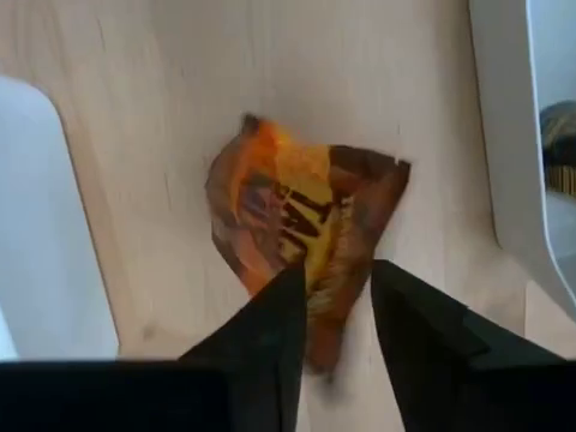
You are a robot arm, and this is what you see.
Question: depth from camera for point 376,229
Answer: approximately 123 millimetres

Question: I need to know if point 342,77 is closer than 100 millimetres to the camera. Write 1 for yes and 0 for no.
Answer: 0

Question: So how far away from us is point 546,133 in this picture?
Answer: approximately 179 millimetres

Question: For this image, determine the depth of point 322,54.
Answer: approximately 197 millimetres

